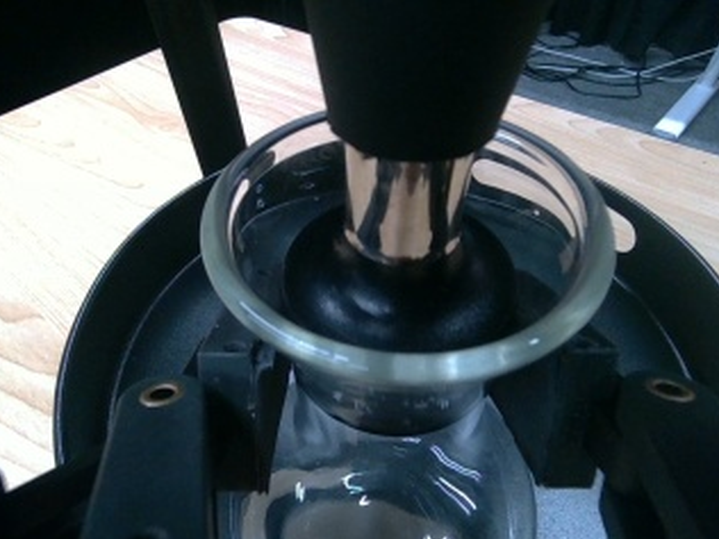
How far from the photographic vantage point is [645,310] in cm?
23.3

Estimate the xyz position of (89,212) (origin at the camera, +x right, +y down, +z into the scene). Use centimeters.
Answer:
(-16.3, -3.4, 29.2)

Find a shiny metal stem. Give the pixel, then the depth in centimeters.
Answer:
(406, 208), 6.4 centimeters

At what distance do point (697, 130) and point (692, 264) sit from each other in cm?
151.0

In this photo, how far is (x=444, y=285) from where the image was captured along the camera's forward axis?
2.88 inches

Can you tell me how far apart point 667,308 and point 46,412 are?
0.891ft

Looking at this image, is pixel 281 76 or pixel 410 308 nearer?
pixel 410 308

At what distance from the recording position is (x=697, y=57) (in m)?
1.641

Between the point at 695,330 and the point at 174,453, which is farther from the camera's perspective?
the point at 695,330

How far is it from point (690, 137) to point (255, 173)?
163.9cm

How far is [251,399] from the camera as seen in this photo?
0.237 ft

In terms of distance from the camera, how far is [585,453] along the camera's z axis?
7.8cm

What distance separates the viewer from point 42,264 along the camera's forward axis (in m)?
0.262

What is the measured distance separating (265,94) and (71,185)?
159 millimetres

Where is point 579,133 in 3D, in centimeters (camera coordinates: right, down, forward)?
(14.9, -9.3, 34.2)

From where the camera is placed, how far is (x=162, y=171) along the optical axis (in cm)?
31.9

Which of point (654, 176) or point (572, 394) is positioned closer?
point (572, 394)

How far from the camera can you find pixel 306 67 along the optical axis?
418mm
